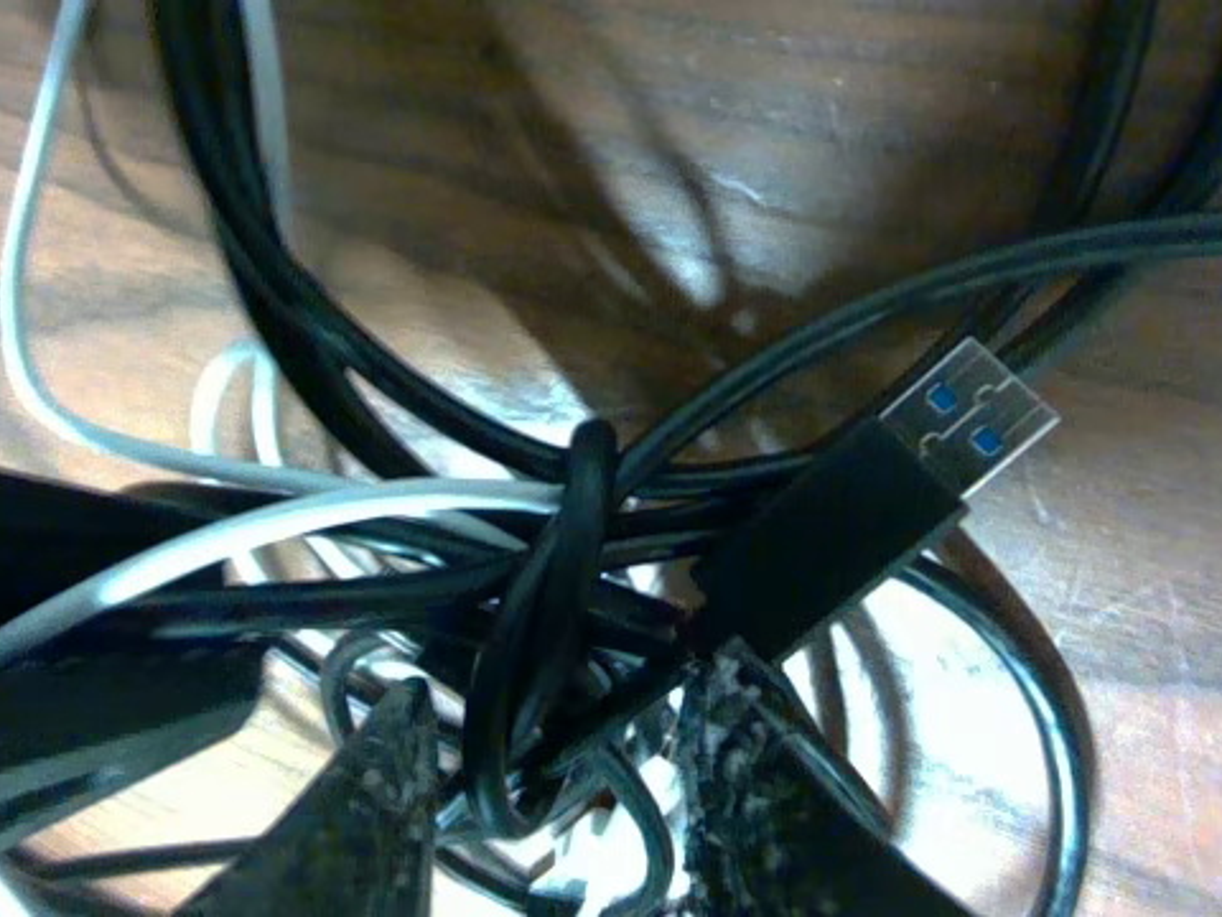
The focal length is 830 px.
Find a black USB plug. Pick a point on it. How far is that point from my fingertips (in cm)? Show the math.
Where the fingertips would meet: pixel (538, 759), depth ≈ 9.5 cm
Black USB plug: pixel (871, 505), depth ≈ 9.0 cm
Forward = object depth - fingertip depth = 9.0 - 9.5 = -0.5 cm
Right of the fingertips ≈ 3.7 cm
Down from the fingertips ≈ -2.9 cm
Distance = √(forward² + right² + down²) = √((-0.5)² + 3.7² + (-2.9)²) = 4.7 cm
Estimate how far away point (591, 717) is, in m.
0.094
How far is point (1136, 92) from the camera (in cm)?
8.5
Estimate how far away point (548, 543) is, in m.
0.086
